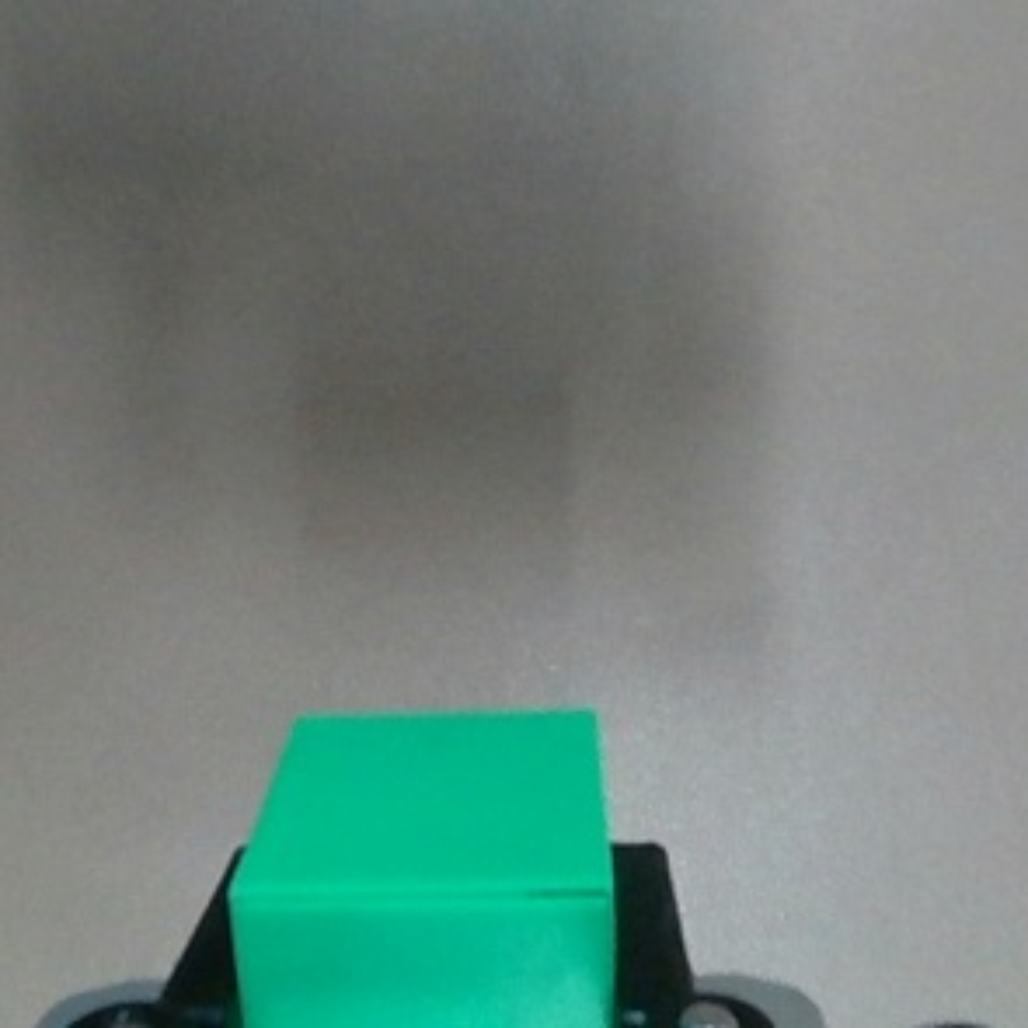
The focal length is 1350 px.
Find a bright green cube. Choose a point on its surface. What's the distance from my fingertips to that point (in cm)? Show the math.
Where the fingertips would meet: at (449, 914), depth ≈ 16.4 cm
Bright green cube: at (426, 879), depth ≈ 12.3 cm
Ahead = object depth - fingertip depth = 12.3 - 16.4 = -4.1 cm
Right of the fingertips ≈ 0.1 cm
Down from the fingertips ≈ -1.8 cm
Distance = √(ahead² + right² + down²) = √((-4.1)² + 0.1² + (-1.8)²) = 4.5 cm
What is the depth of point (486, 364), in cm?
25.9
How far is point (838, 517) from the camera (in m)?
0.26
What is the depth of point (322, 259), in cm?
25.9
